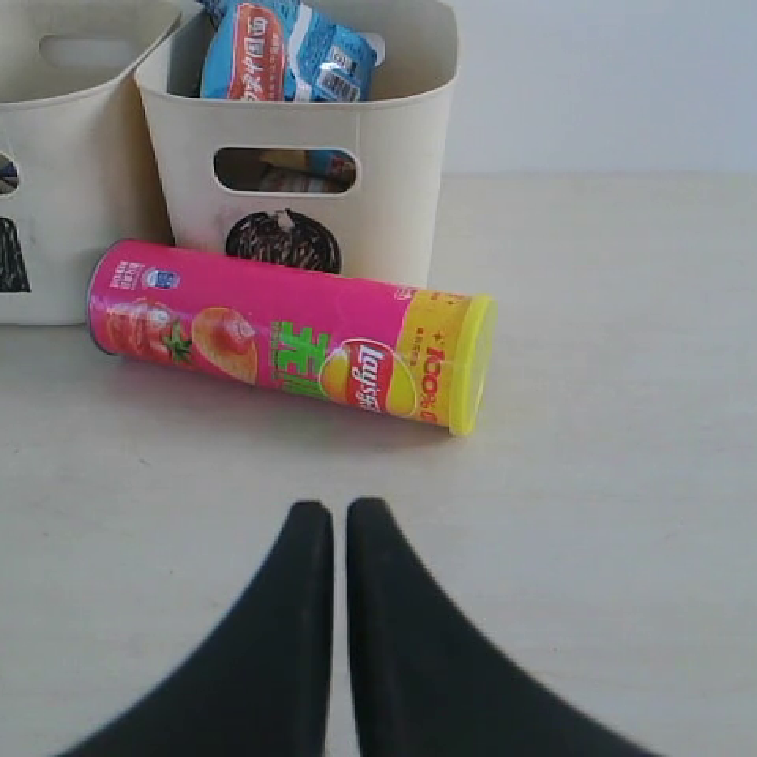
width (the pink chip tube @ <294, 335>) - 6.1 cm
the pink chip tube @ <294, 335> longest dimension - 21.2 cm
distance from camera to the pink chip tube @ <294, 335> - 38.3 cm
